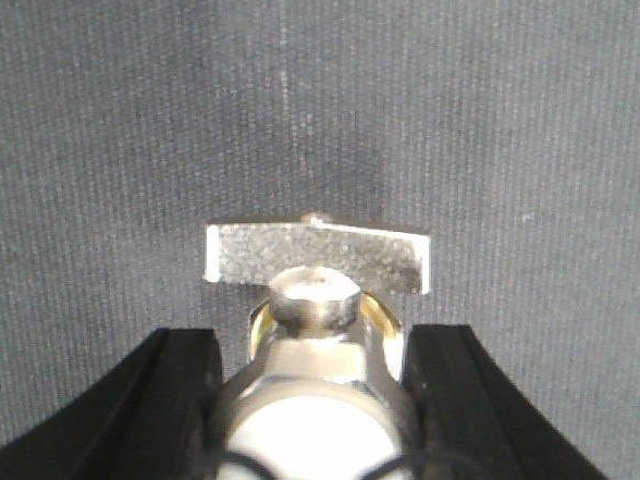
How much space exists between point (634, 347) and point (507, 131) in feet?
0.249

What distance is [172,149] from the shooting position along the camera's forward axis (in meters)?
0.146

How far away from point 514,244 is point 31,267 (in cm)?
14.2

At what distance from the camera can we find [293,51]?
0.141 meters

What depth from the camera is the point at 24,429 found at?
0.606 feet

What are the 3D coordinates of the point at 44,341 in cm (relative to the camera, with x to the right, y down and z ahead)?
(-8.2, 3.0, 15.9)

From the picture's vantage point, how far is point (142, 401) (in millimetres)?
85

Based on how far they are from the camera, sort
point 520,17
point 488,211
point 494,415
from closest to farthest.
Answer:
point 494,415, point 520,17, point 488,211

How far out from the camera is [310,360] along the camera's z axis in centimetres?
9.2

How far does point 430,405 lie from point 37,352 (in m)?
0.126

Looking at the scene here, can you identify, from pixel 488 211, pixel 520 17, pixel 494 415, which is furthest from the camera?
pixel 488 211

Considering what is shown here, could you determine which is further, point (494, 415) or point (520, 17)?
point (520, 17)

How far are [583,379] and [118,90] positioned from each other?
15.8cm

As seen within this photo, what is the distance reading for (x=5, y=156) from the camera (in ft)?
0.468

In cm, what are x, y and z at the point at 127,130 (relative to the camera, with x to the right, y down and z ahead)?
(-5.3, -3.0, 14.5)

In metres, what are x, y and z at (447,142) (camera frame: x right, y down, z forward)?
(0.035, -0.027, 0.147)

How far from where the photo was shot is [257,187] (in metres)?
0.155

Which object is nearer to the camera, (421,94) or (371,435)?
(371,435)

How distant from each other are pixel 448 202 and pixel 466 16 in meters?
0.051

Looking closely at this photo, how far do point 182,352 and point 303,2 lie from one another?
9.3cm

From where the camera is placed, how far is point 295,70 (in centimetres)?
14.2

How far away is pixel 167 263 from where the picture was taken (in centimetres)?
15.9

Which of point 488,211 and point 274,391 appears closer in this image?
point 274,391
